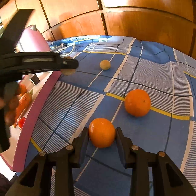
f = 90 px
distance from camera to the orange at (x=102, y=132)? 0.100 m
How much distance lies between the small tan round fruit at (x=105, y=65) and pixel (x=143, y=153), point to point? 0.198 m
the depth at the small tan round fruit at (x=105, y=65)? 0.212 m
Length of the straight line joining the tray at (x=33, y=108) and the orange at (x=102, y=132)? 0.154 m
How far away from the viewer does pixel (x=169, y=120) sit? 0.113 m
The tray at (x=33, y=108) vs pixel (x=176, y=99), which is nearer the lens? pixel (x=176, y=99)
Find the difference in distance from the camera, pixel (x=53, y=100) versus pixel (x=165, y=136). 0.091 m
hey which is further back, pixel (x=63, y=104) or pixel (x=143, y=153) pixel (x=63, y=104)
